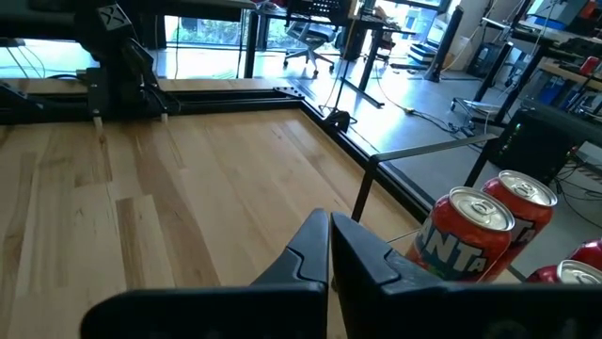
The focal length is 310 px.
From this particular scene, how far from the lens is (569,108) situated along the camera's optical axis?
282.4cm

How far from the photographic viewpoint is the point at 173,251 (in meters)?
0.36

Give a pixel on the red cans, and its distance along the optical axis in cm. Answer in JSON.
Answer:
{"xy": [466, 239], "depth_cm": 24.2}

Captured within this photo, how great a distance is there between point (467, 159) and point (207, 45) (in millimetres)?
3032

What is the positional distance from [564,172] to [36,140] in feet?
11.53

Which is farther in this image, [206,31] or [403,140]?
[206,31]

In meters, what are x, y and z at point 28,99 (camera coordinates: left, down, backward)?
(0.441, -0.112, -0.479)

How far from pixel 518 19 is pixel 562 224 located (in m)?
2.00

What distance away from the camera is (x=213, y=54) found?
352.6 cm

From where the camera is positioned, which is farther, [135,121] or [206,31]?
[206,31]

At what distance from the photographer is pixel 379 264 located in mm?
66

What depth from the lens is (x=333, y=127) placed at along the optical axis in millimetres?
675

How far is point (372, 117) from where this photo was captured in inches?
122.27

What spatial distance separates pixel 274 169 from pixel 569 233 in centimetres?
250.1

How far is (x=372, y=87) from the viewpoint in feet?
12.63

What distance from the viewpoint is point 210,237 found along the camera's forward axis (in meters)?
0.38

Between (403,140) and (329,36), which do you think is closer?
(403,140)

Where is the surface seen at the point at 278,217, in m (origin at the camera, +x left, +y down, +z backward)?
(0.040, 0.068, -0.439)
